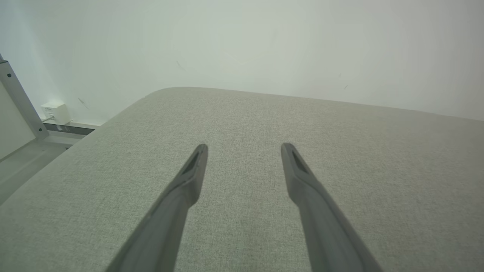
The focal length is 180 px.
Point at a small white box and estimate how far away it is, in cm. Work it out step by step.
Location: (54, 112)
Opposite edges: (51, 102), (62, 124)
Size in the image = √((62 - 51)² + (124 - 102)²) = 25 px
Physical size ≈ 10.7 cm
Distance from the camera = focal length · physical size / size in the image = 180 · 10.7 / 25 = 77.0 cm
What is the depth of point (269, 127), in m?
0.317
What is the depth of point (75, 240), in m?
0.170
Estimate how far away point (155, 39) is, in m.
0.598
